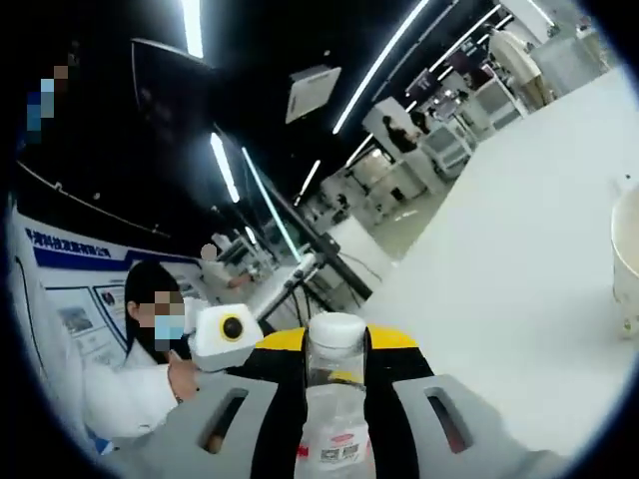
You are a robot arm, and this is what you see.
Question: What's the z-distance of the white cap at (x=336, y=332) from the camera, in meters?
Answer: 0.101 m

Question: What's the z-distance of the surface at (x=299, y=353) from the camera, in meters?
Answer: 0.079 m

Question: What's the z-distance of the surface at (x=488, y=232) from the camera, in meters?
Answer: 0.271 m

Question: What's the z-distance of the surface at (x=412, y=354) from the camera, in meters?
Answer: 0.076 m

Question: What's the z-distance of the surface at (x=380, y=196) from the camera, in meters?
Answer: 4.592 m

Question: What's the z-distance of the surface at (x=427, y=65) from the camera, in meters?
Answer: 3.592 m

